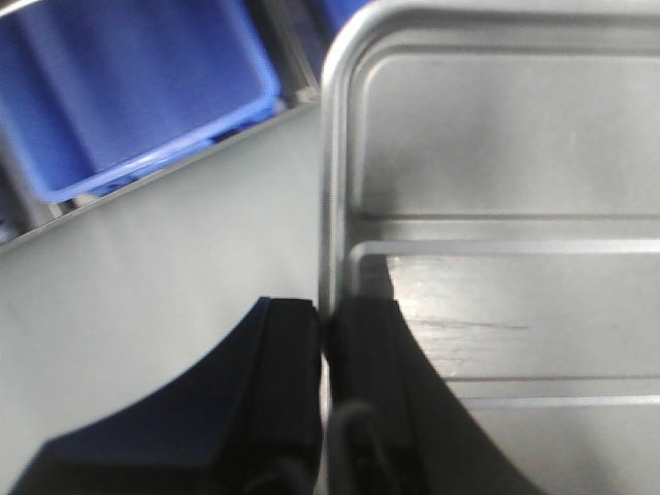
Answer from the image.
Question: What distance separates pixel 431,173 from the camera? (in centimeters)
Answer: 12.9 cm

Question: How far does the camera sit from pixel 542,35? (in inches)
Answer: 4.5 in

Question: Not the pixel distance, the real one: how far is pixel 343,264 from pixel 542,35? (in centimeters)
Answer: 6.8 cm

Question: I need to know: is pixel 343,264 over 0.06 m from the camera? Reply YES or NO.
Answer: YES

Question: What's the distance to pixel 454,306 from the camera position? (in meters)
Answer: 0.135 m

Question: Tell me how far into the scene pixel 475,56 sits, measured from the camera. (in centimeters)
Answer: 12.1 cm

